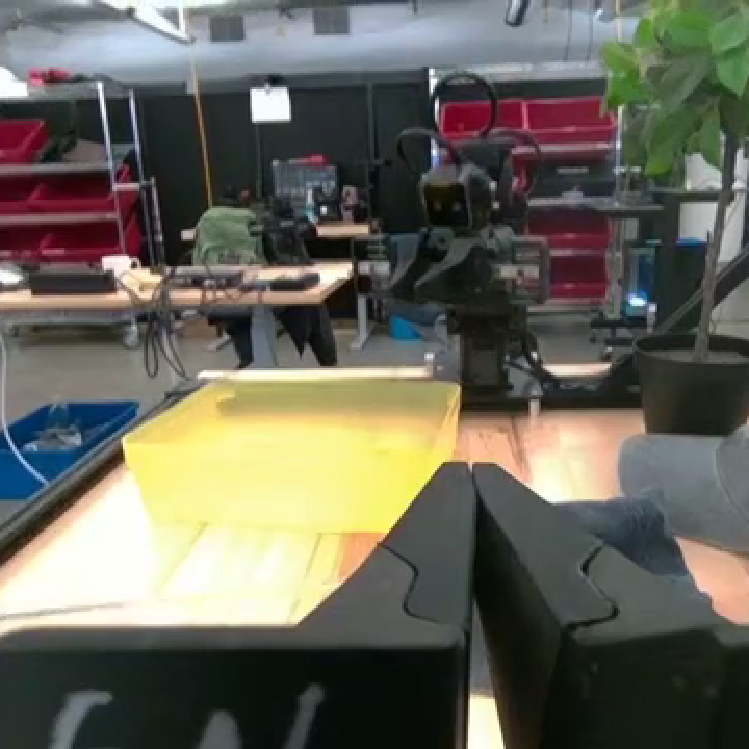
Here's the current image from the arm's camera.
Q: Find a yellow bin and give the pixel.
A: (294, 450)
